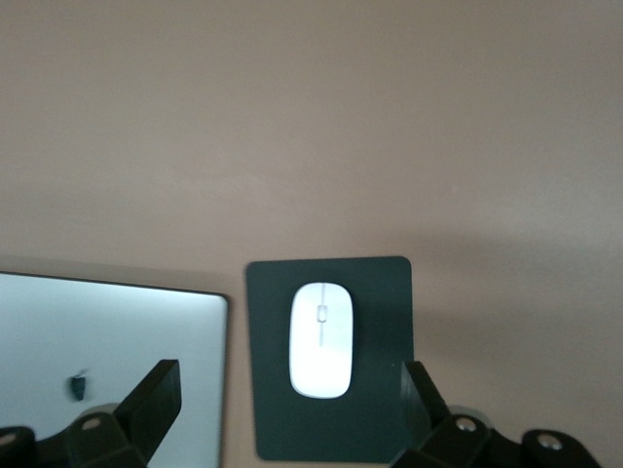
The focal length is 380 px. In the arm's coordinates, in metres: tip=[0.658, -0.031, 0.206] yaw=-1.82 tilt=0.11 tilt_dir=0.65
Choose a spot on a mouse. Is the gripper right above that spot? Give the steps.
Mouse: pixel (321, 316)
Spot straight below the gripper: (321, 301)
Gap right in the image ≈ 0.000 m
Gap up in the image ≈ -0.013 m
Image right, in the arm's axes = (cos(yaw), sin(yaw)) = (cos(-1.82), sin(-1.82)) = (-0.247, -0.969)
Image up, in the arm's axes = (-sin(yaw), cos(yaw)) = (0.969, -0.247)
Move = gap right · image right + gap up · image up = 0.000 · (-0.247, -0.969) + (-0.013) · (0.969, -0.247) = (-0.013, 0.003) m
Goal = tip + move = (0.658, -0.031) + (-0.013, 0.003) = (0.645, -0.028) m
Distance to move = √((-0.013)² + 0.003²) = 0.013 m
Lined up (within 0.02 m)? 0.013 < 0.02, so yes
